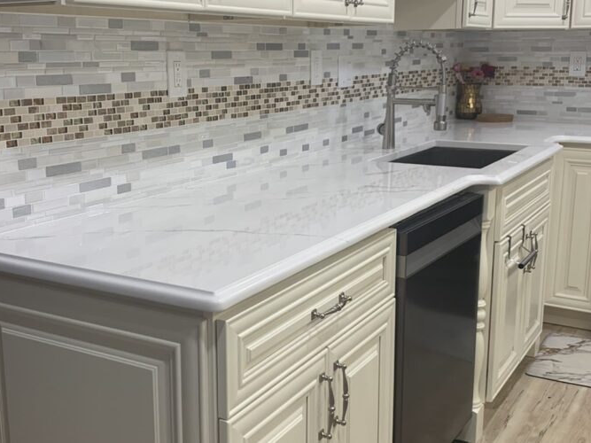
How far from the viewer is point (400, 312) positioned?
6.01ft

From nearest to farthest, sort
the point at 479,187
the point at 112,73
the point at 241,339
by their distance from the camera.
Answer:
the point at 241,339 < the point at 112,73 < the point at 479,187

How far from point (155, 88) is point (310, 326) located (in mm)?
787

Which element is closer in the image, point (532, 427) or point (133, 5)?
point (133, 5)

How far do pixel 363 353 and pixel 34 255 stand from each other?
74 cm

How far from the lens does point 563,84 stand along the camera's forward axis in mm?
3841

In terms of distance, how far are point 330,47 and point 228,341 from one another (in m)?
1.70

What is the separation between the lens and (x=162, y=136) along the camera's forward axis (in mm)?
1947

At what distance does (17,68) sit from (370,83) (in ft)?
5.66

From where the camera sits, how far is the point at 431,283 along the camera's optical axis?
1.97m

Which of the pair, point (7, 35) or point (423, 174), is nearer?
point (7, 35)

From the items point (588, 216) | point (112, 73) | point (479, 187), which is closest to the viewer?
point (112, 73)

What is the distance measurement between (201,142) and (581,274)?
205cm

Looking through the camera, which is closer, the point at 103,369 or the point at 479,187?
the point at 103,369

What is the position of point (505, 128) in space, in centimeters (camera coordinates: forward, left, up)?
(360, -97, 43)

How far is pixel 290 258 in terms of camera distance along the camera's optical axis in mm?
1362

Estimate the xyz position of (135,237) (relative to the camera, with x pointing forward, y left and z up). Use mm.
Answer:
(1516, 318, -31)

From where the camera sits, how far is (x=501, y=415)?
8.78ft

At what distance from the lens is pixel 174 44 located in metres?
1.96

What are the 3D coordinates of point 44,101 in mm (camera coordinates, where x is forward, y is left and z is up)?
(1610, 529, 254)

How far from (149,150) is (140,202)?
14 cm

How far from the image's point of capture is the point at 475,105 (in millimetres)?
3897

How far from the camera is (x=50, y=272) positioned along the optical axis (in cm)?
129
